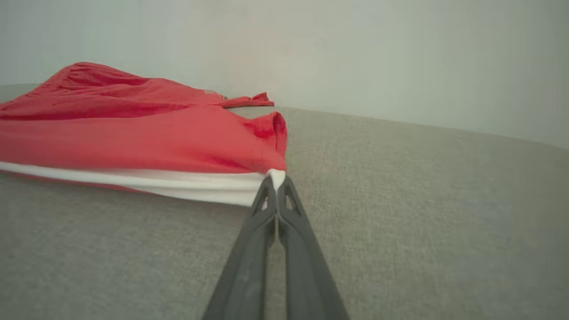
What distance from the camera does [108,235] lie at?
0.130m

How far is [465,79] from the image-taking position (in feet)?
1.220

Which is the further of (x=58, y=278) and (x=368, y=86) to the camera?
(x=368, y=86)

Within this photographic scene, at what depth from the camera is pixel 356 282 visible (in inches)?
4.66

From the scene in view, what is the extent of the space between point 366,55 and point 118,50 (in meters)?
0.549

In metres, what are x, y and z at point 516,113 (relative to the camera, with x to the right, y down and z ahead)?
(0.423, -0.116, 0.379)

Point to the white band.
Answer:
[177, 184]

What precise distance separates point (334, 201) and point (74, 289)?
16.3cm

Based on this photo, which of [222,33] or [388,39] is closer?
[388,39]

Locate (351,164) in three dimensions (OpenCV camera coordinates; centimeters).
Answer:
(6.2, -1.2, 20.7)

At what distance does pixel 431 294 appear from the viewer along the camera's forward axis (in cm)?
11.6

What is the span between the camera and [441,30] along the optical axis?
34.2 centimetres

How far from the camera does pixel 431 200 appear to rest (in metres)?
0.174

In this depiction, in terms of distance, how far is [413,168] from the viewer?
0.209 metres

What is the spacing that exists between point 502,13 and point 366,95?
230mm

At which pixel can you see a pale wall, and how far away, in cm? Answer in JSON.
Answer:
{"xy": [355, 54], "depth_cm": 39.1}

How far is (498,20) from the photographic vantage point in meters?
0.315

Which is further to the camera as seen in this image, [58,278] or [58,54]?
[58,54]

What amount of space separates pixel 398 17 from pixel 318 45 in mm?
136
